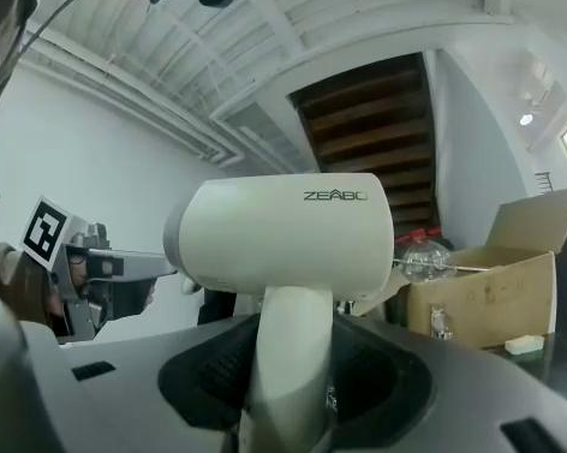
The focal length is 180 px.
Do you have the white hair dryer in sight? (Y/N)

Y

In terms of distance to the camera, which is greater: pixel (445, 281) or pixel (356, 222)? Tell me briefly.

Pixel (445, 281) sits farther back.

